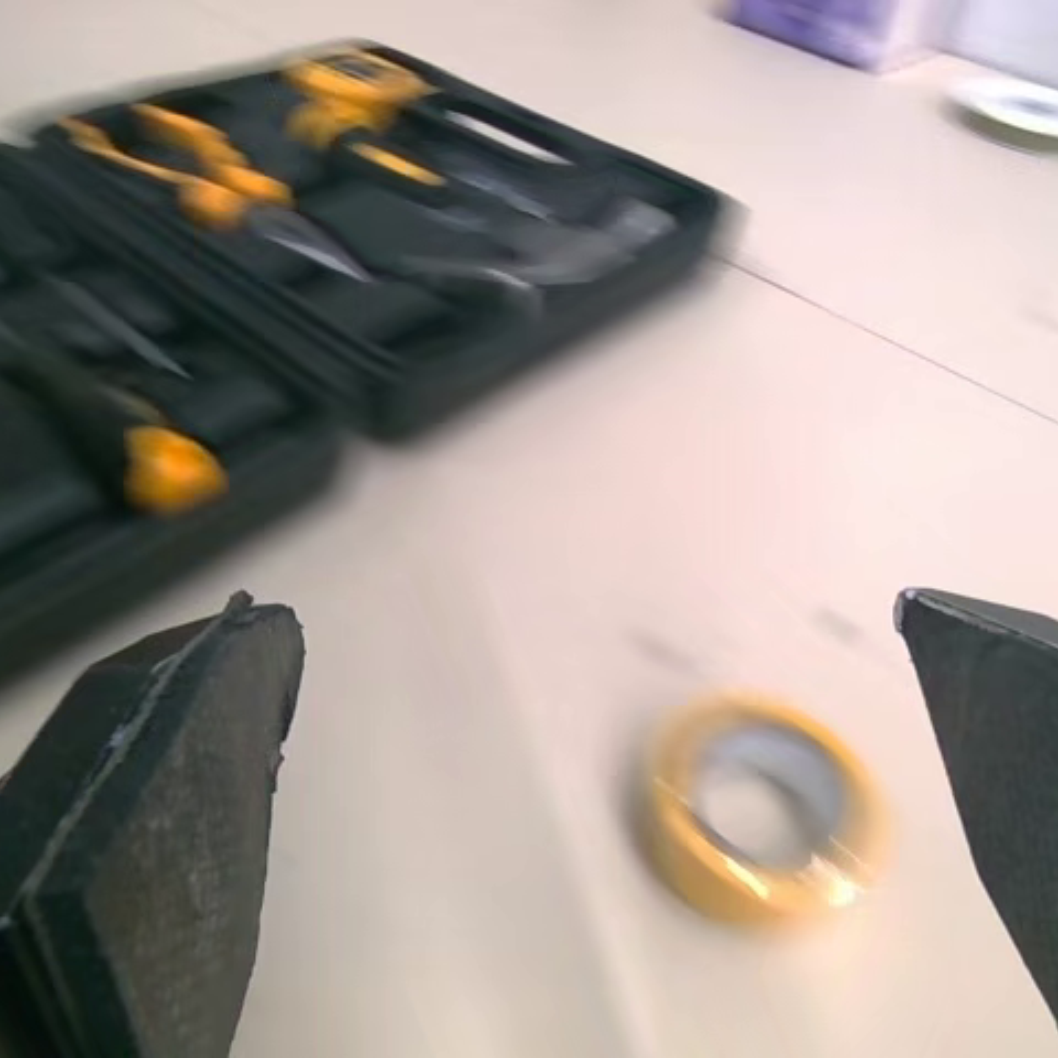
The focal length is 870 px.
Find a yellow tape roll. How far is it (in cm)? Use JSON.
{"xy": [739, 732], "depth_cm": 19.1}
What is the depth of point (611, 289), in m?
0.304
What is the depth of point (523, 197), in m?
0.348
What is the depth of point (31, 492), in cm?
21.5
